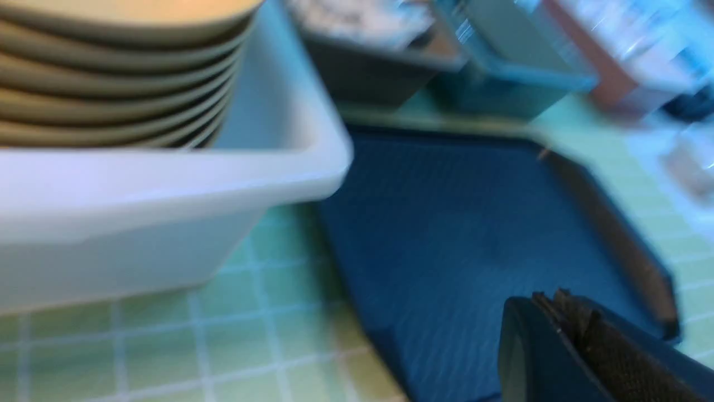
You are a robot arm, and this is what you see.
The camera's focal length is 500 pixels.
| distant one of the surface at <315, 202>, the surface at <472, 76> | surface at <472, 76> |
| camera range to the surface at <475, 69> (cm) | 61.8 |
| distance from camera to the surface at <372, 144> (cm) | 52.5 |
